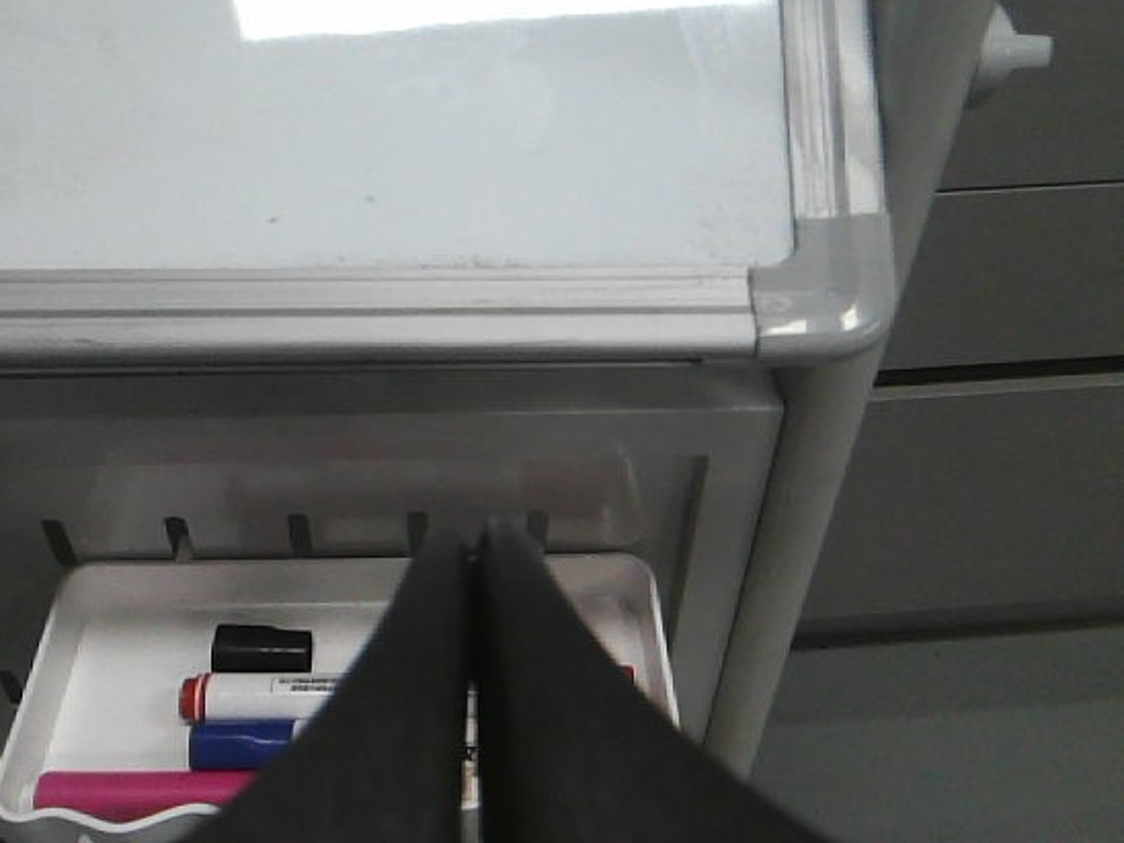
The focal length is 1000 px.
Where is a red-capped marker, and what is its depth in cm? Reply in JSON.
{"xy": [273, 692], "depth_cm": 32.6}
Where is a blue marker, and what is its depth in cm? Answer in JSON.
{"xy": [245, 743], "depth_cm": 31.1}
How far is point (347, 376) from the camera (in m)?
0.266
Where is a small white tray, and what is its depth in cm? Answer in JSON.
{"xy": [48, 669], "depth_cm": 32.0}
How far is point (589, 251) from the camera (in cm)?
22.6
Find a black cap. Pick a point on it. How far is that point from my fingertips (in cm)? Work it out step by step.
Where the fingertips would meet: at (481, 602), depth: about 11.7 cm
Black cap: at (265, 647), depth: about 33.6 cm
Forward = object depth - fingertip depth = 33.6 - 11.7 = 21.9 cm
Right of the fingertips: about -7.1 cm
Down from the fingertips: about 7.4 cm
Total distance = sqrt(forward^2 + right^2 + down^2) = sqrt(21.9^2 + (-7.1)^2 + 7.4^2) = 24.2 cm
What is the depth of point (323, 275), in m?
0.224
